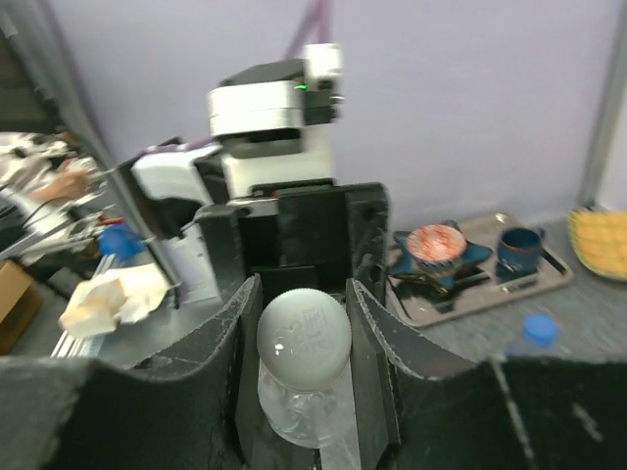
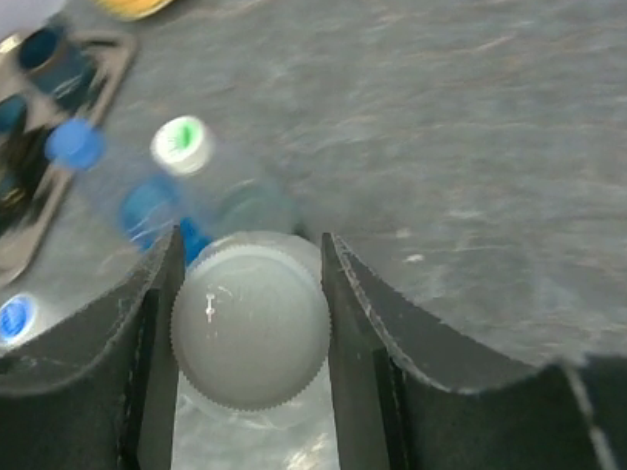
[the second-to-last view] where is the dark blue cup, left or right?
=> right
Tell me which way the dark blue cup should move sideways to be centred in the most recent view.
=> right
